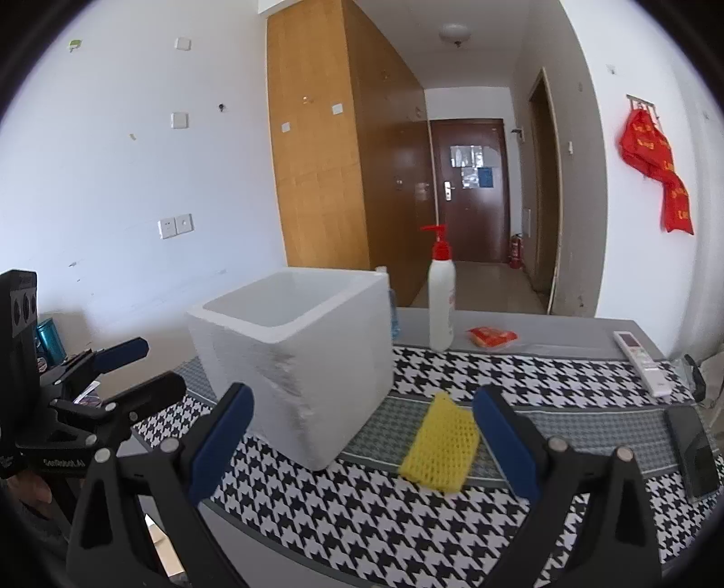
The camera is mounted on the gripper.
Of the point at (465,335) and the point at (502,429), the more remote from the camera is the point at (465,335).
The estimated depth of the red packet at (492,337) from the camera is 41.1 cm.
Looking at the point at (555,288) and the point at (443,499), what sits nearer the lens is the point at (443,499).
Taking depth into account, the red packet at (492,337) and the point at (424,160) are 305.3 cm apart.
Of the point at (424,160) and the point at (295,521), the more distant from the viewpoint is the point at (424,160).
